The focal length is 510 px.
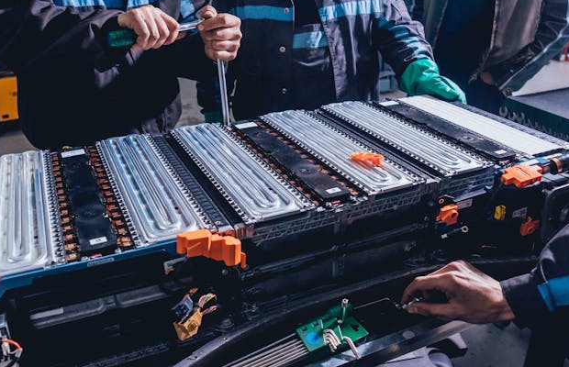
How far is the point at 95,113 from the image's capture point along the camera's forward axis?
2.03m

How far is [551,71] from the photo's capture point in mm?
8222

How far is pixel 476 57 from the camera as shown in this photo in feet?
10.8

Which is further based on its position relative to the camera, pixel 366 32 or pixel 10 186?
pixel 366 32

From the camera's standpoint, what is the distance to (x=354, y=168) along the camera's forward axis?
151cm

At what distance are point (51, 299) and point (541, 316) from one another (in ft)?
4.17

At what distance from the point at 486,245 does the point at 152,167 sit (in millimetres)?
1104

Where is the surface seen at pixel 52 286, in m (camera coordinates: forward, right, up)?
(1.12, -0.52, -0.23)

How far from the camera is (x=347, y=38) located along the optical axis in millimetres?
2475

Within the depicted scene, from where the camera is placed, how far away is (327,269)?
57.1 inches

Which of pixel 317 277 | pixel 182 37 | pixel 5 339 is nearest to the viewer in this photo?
pixel 5 339

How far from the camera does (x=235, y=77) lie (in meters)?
2.61

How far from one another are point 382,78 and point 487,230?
525 centimetres

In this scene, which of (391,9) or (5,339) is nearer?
(5,339)

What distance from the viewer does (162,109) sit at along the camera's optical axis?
2.22m

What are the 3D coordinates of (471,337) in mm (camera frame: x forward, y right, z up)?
(2143, 782, -645)

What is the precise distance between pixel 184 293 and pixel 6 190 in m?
0.61

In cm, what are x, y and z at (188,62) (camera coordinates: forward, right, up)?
(211, -40, 50)

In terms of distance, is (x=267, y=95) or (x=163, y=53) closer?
(x=163, y=53)

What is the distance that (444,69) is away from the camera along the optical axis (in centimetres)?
348

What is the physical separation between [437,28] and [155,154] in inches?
95.8

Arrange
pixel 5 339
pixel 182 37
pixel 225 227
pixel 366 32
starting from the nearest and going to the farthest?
1. pixel 5 339
2. pixel 225 227
3. pixel 182 37
4. pixel 366 32

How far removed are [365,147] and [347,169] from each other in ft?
0.70
